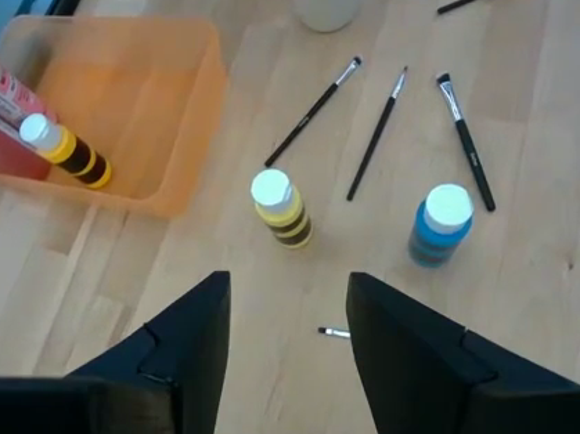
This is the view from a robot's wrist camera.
Which side of the blue bottle at 443,220 needs a block so the yellow striped bottle at 280,209 can't slide sideways into it, right or left, from the camera's view?
=> left
As the wrist camera sees it, which direction, left or right, brings the gripper toward contact with the blue bottle at 443,220?
=> right
